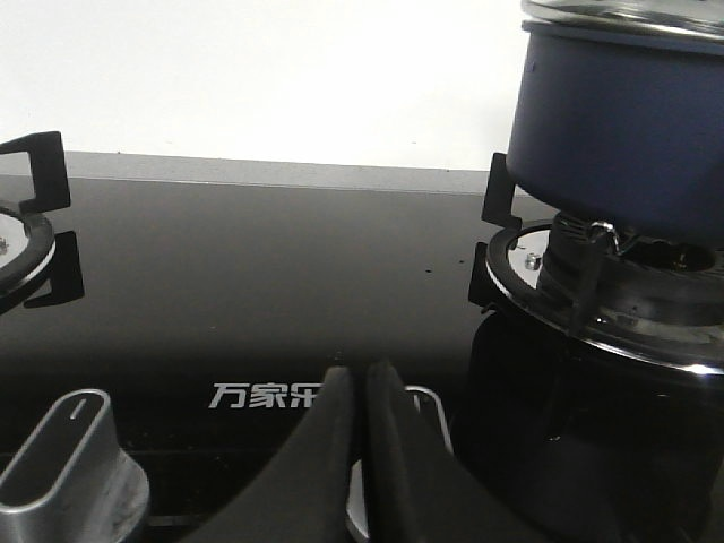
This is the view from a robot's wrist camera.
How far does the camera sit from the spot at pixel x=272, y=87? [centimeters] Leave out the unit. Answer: 53.2
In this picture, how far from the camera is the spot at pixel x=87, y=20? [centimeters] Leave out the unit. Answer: 49.2
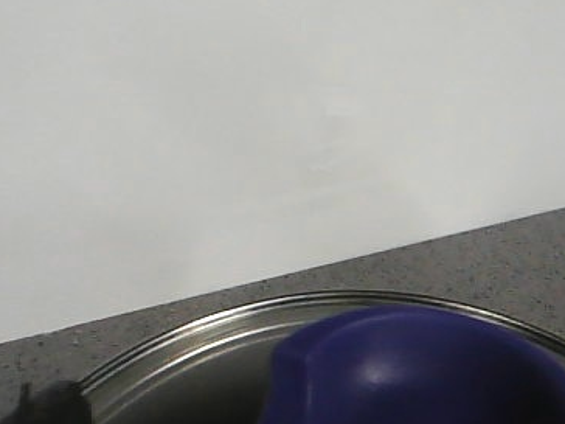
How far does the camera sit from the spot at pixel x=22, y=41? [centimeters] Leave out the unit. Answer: 32.4
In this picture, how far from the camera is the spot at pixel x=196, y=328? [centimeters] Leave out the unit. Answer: 19.9
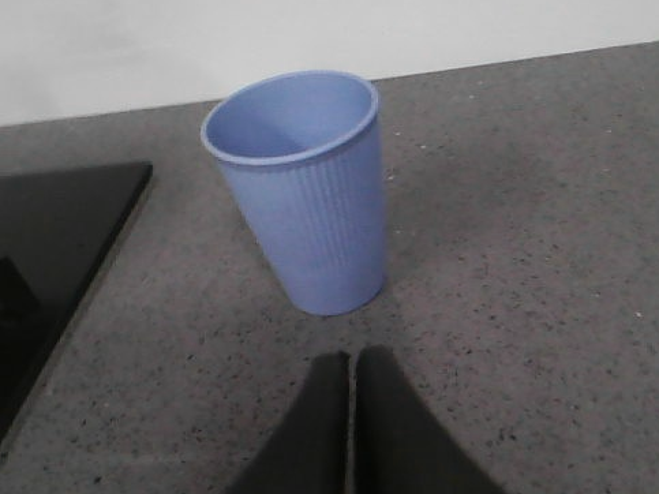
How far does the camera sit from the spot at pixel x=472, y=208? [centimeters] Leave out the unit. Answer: 39.8
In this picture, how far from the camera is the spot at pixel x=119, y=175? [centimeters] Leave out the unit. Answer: 49.4
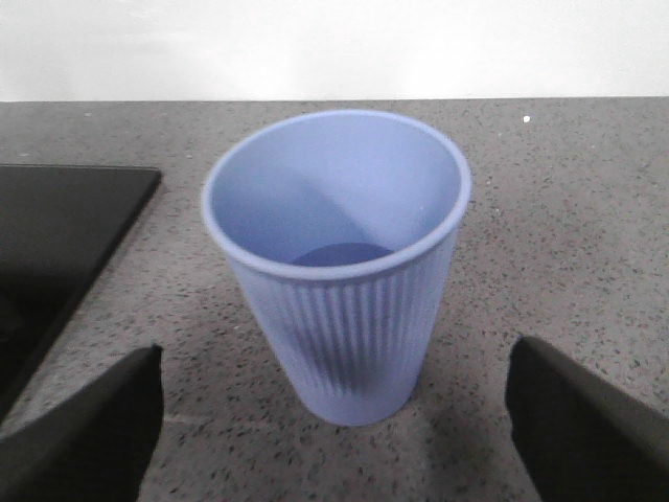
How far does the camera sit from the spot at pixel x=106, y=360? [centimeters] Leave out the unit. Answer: 24.9
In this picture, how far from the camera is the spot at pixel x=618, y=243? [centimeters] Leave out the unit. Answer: 27.7
